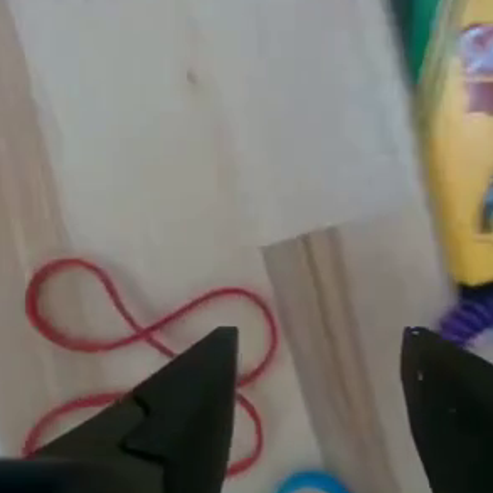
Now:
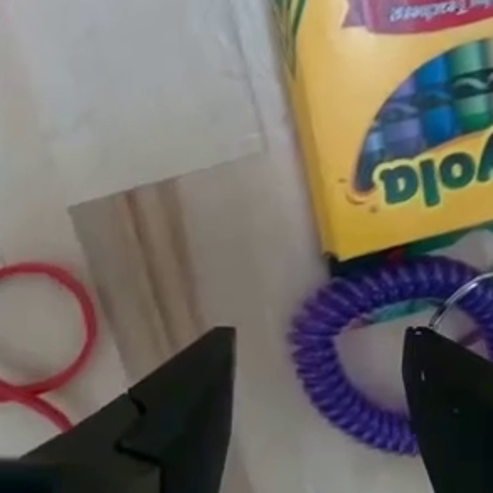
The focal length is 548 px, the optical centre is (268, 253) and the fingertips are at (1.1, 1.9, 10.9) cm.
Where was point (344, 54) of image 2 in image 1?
[468, 131]
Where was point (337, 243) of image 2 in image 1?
[466, 272]
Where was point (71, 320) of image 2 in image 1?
[259, 333]
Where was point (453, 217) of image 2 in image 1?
out of view
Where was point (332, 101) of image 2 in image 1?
[458, 165]
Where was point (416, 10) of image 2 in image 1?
out of view
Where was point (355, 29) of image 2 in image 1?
[477, 113]
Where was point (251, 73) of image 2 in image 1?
[397, 150]
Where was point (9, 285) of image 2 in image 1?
[217, 303]
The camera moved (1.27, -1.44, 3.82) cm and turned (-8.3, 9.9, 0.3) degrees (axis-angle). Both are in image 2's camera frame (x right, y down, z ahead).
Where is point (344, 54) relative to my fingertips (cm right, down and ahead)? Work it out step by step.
In image 1: (468, 131)
Lens distortion: small
With the camera's turn undone = (468, 131) rotated by (8.3, -9.9, -0.3) degrees = (371, 51)
Parallax in x = 371 - 344 = 27 px
Pixels from centre = 371 - 268 = 103 px
Depth = (focal length * move right - pixels from centre * move ahead) / parallax = (548 * 1.27 - 103 * 3.82) / 27 = (695.96 - 393.46) / 27 = 302.5 / 27 = 11.2 cm
Right of the camera = (x - centre x) * depth / focal length = (344 - 268) * 11.2 / 548 = 1.6 cm
Down from the camera = (y - centre y) * depth / focal length = (54 - 253) * 11.2 / 548 = -4.1 cm
Offset = (right, down, depth) - fingertips = (1.6, -4.1, 11.2) - (1.1, 1.9, 10.9) = (0.5, -6.0, 0.3) cm
Between the fingers? no
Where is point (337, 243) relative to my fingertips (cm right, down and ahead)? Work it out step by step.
In image 1: (466, 272)
Lens distortion: small
With the camera's turn undone = (466, 272) rotated by (8.3, -9.9, -0.3) degrees = (365, 192)
Parallax in y = 192 - 243 = -51 px
Pixels from centre = 192 - 253 = -61 px
Depth = (focal length * move down - pixels from centre * move ahead) / parallax = (548 * (-1.44) - (-61) * 3.82) / (-51) = (-789.12 - (-233.02)) / (-51) = -556.1 / (-51) = 10.9 cm
Right of the camera = (x - centre x) * depth / focal length = (337 - 268) * 10.9 / 548 = 1.4 cm
Down from the camera = (y - centre y) * depth / focal length = (243 - 253) * 10.9 / 548 = -0.2 cm
Offset = (right, down, depth) - fingertips = (1.4, -0.2, 10.9) - (1.1, 1.9, 10.9) = (0.3, -2.1, 0.0) cm
Between the fingers? no
